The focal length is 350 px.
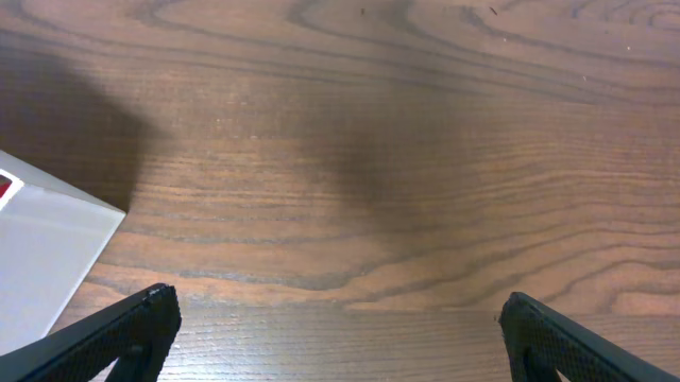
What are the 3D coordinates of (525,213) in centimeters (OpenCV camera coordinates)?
(16.2, 2.1, 29.5)

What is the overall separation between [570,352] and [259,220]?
22.8 cm

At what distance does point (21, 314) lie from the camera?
20.1 cm

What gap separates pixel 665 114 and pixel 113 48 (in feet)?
1.694

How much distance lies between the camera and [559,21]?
0.348 meters

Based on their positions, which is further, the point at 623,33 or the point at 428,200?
the point at 623,33

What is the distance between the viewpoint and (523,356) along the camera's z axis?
8.5 cm

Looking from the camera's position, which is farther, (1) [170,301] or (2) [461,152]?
(2) [461,152]

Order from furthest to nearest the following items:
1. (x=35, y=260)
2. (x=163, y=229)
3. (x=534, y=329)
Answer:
(x=163, y=229) > (x=35, y=260) > (x=534, y=329)

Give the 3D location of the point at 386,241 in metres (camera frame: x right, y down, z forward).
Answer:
(0.039, 0.042, 0.276)

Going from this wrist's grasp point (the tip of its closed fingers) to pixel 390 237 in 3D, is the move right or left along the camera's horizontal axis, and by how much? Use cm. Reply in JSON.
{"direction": "right", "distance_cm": 4.3}

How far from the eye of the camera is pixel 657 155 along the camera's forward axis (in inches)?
12.74

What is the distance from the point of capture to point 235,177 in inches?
10.83

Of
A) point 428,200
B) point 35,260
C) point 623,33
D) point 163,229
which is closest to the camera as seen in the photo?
point 35,260

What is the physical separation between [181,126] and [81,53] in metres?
0.107

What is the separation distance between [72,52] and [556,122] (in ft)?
1.410

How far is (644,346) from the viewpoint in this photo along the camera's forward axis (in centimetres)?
28.0

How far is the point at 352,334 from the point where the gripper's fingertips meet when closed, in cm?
17.9

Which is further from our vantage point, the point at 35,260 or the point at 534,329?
the point at 35,260

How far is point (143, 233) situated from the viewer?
25.8 centimetres

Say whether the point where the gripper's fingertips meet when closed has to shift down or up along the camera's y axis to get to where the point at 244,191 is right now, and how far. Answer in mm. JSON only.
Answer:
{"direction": "up", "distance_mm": 33}

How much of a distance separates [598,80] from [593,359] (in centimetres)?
37.3

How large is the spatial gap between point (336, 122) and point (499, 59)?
0.572 ft

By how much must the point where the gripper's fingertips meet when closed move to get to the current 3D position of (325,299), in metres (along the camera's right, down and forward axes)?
(-0.008, 0.049, 0.166)

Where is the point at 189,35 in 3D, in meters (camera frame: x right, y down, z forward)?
(-0.129, -0.135, 0.299)

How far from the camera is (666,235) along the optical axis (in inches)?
12.02

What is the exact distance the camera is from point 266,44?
305 mm
